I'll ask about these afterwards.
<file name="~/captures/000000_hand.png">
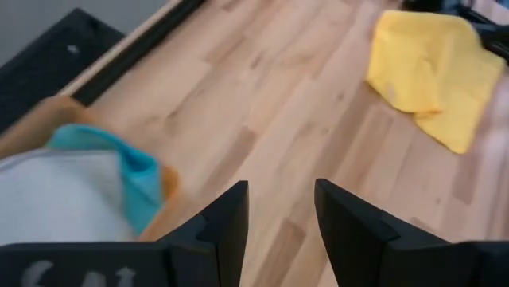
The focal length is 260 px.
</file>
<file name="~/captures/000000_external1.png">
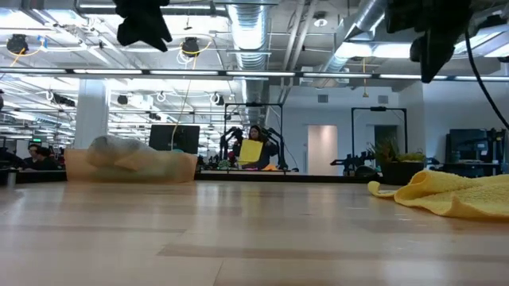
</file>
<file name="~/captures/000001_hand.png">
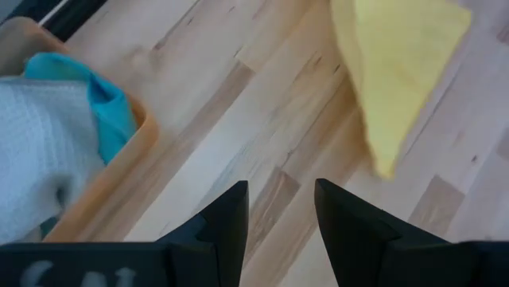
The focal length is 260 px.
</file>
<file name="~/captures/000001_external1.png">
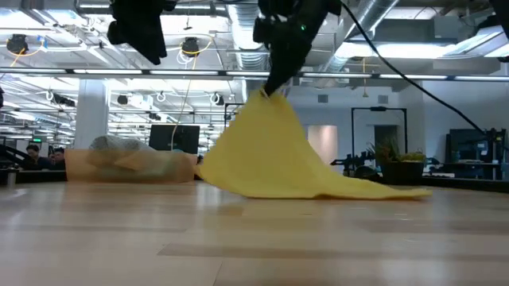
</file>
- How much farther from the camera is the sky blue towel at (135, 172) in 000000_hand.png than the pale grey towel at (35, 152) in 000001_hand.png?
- 5 cm
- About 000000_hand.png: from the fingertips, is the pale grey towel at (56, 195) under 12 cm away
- no
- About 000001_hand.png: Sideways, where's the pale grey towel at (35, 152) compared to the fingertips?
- 21 cm to the left
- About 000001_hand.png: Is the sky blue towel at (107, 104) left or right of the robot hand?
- left
